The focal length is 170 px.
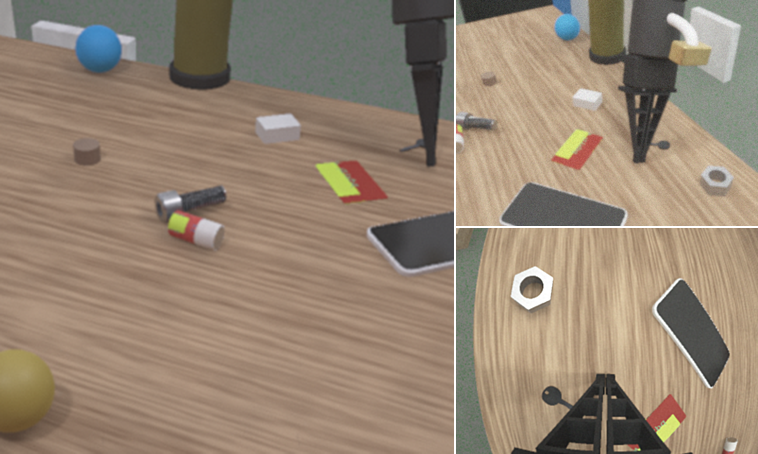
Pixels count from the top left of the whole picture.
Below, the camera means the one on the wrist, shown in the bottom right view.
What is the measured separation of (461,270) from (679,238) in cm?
137.4

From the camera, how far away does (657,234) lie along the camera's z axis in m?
0.22

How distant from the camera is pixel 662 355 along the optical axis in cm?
20.5

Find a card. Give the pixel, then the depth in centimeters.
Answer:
[665, 419], 20.3 centimeters

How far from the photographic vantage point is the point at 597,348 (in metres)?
0.18

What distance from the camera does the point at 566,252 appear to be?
17.7 cm

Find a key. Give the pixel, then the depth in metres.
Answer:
[554,397], 0.164 metres

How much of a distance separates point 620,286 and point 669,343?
0.10 m

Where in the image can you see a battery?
(728,449)

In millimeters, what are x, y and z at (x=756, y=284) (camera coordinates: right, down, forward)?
(396, -142, 310)

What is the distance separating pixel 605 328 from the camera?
18.6 centimetres

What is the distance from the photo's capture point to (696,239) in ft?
0.80

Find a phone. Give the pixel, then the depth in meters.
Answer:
[692,331], 0.212 meters

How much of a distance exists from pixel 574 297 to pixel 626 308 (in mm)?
61

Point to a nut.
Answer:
(531, 279)

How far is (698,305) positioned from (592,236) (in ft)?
0.57

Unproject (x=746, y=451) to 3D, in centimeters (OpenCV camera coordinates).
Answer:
(37.7, 29.9, 28.4)

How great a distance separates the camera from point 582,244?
7.19 inches

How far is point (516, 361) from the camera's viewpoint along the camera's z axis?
157mm
